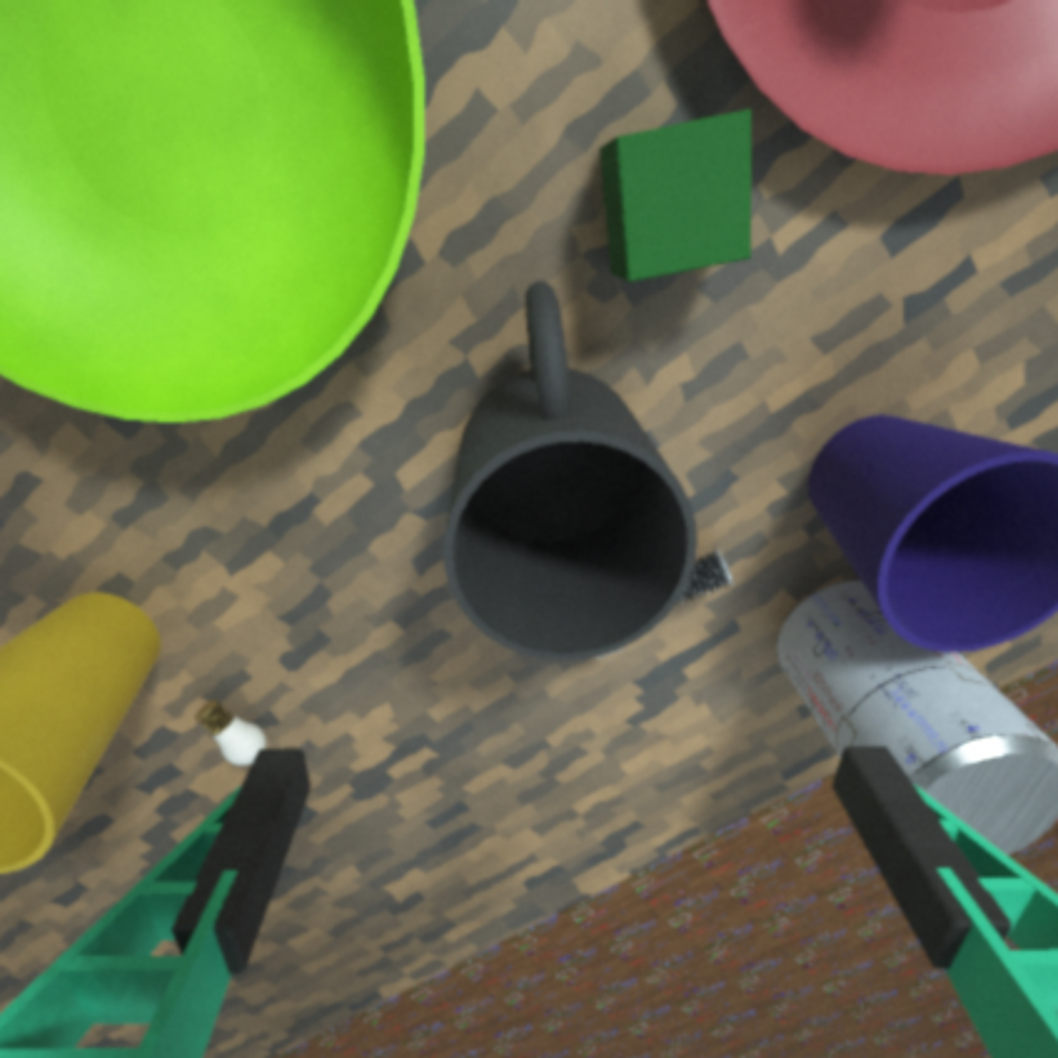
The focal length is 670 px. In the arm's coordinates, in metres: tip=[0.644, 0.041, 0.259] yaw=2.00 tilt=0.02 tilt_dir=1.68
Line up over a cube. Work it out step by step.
Cube: at (679, 195)
Where the gripper would land: (528, 439)
Gap right in the picture ≈ 0.047 m
Gap up in the picture ≈ 0.090 m
Picture right, in the arm's axes = (cos(yaw), sin(yaw)) = (cos(2.00), sin(2.00)) = (-0.416, 0.909)
Picture up, in the arm's axes = (-sin(yaw), cos(yaw)) = (-0.909, -0.416)
Move = gap right × picture right + gap up × picture up = 0.047 × (-0.416, 0.909) + 0.090 × (-0.909, -0.416) = (-0.101, 0.005) m
New position = tip + move = (0.644, 0.041) + (-0.101, 0.005) = (0.543, 0.046) m
Distance to move = √((-0.101)² + 0.005²) = 0.101 m
Lined up before moving (within 0.02 m)? 0.101 ≥ 0.02, so no
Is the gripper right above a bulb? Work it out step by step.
Bulb: at (230, 732)
Where the gripper would land: (528, 439)
Gap right in the picture ≈ -0.155 m
Gap up in the picture ≈ -0.151 m
Picture right, in the arm's axes = (cos(yaw), sin(yaw)) = (cos(2.00), sin(2.00)) = (-0.416, 0.909)
Picture up, in the arm's axes = (-sin(yaw), cos(yaw)) = (-0.909, -0.416)
Move = gap right × picture right + gap up × picture up = -0.155 × (-0.416, 0.909) + (-0.151) × (-0.909, -0.416) = (0.202, -0.078) m
New position = tip + move = (0.644, 0.041) + (0.202, -0.078) = (0.846, -0.037) m
Distance to move = √(0.202² + (-0.078)²) = 0.217 m
Lined up (within 0.02 m)? 0.217 ≥ 0.02, so no
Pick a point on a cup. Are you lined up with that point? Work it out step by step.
Cup: at (966, 537)
Where the gripper would land: (528, 439)
Gap right in the picture ≈ 0.181 m
Gap up in the picture ≈ -0.031 m
Picture right, in the arm's axes = (cos(yaw), sin(yaw)) = (cos(2.00), sin(2.00)) = (-0.416, 0.909)
Picture up, in the arm's axes = (-sin(yaw), cos(yaw)) = (-0.909, -0.416)
Move = gap right × picture right + gap up × picture up = 0.181 × (-0.416, 0.909) + (-0.031) × (-0.909, -0.416) = (-0.047, 0.177) m
New position = tip + move = (0.644, 0.041) + (-0.047, 0.177) = (0.597, 0.218) m
Distance to move = √((-0.047)² + 0.177²) = 0.183 m
Lined up (within 0.02 m)? 0.183 ≥ 0.02, so no
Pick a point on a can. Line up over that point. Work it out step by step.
Can: at (924, 717)
Where the gripper would land: (528, 439)
Gap right in the picture ≈ 0.144 m
Gap up in the picture ≈ -0.077 m
Picture right, in the arm's axes = (cos(yaw), sin(yaw)) = (cos(2.00), sin(2.00)) = (-0.416, 0.909)
Picture up, in the arm's axes = (-sin(yaw), cos(yaw)) = (-0.909, -0.416)
Move = gap right × picture right + gap up × picture up = 0.144 × (-0.416, 0.909) + (-0.077) × (-0.909, -0.416) = (0.010, 0.163) m
New position = tip + move = (0.644, 0.041) + (0.010, 0.163) = (0.654, 0.204) m
Distance to move = √(0.010² + 0.163²) = 0.163 m
Lined up before moving (within 0.02 m)? 0.163 ≥ 0.02, so no
